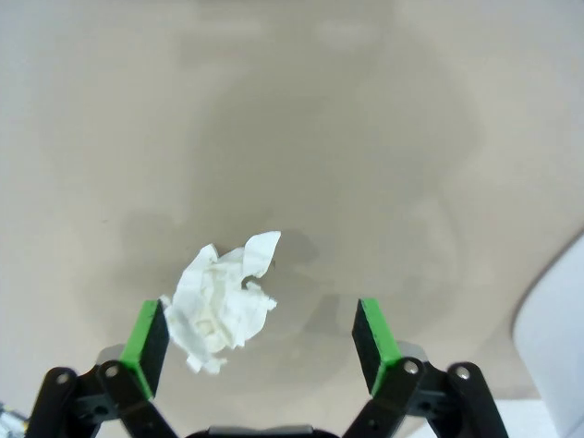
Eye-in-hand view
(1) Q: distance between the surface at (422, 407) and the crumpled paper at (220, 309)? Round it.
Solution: About 10 centimeters
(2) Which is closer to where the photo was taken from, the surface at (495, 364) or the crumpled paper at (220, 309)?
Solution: The crumpled paper at (220, 309)
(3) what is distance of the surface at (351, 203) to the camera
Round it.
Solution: About 15 centimeters
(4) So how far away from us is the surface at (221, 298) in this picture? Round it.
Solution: About 15 centimeters
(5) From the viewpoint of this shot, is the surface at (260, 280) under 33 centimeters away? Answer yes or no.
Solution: Yes
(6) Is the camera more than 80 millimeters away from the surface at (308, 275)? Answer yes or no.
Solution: Yes
